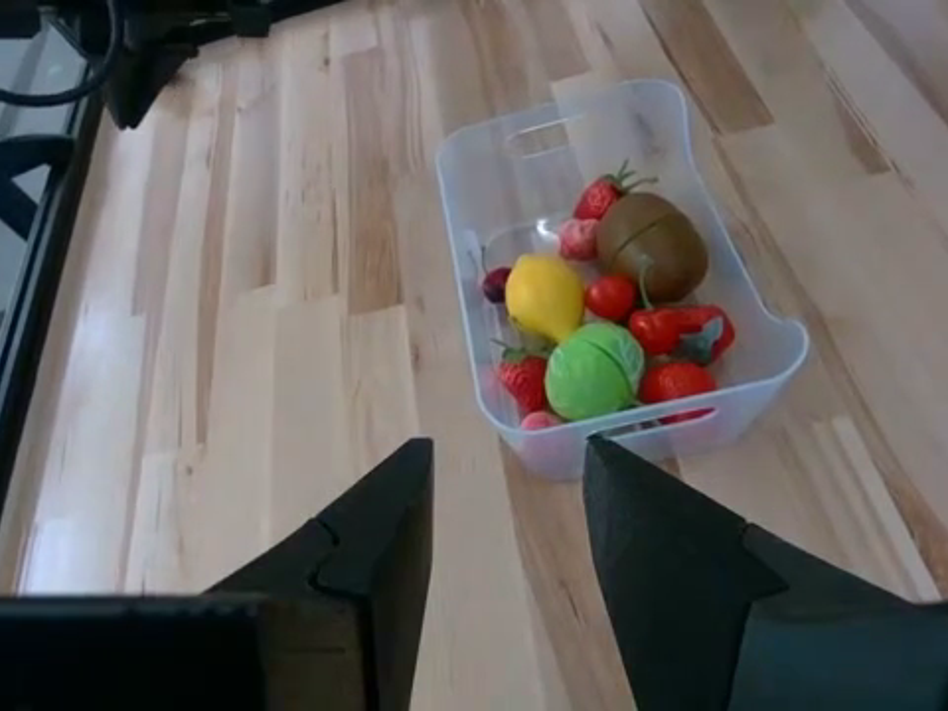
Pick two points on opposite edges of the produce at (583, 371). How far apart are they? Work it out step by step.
Real span ≈ 4.8 cm
Edges: (546, 379), (645, 358)
Span in pixels = sqrt((645 - 546)^2 + (379 - 358)^2) = 101 px
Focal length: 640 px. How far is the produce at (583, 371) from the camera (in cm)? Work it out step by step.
Depth = focal length * real span / span in pixels = 640 * 4.8 / 101 = 30.4 cm
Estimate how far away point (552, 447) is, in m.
0.293
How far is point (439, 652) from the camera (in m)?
0.302
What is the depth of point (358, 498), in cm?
8.0
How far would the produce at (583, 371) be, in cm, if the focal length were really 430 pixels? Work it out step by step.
Depth = focal length * real span / span in pixels = 430 * 4.8 / 101 = 20.4 cm
